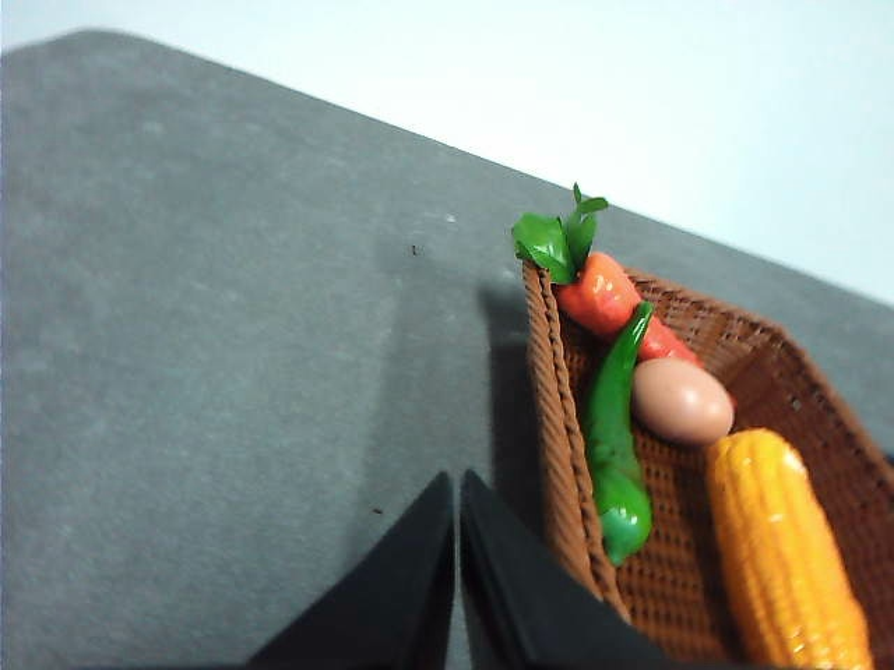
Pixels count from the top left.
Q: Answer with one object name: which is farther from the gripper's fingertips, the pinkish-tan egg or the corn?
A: pinkish-tan egg
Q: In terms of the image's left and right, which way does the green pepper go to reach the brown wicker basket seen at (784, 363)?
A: right
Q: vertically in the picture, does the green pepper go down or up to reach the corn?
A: down
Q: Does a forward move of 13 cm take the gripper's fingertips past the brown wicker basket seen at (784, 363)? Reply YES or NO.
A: NO
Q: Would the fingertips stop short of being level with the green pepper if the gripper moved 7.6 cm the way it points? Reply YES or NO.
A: YES
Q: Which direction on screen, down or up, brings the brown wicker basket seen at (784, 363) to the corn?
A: down
